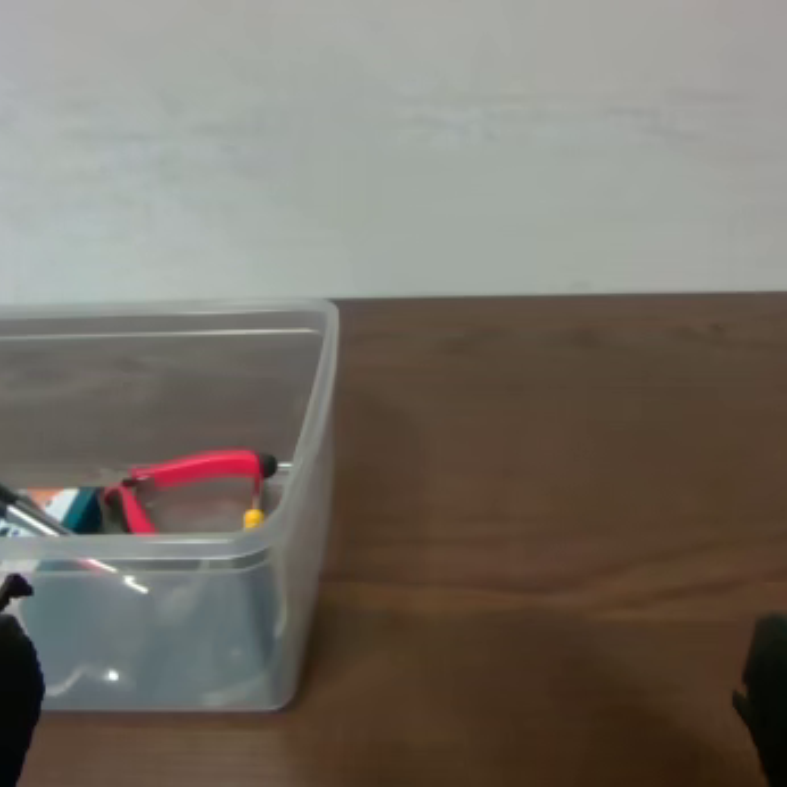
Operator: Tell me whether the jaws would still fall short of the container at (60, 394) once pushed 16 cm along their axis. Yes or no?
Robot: yes
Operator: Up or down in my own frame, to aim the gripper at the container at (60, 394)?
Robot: down
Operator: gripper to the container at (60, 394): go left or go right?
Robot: left
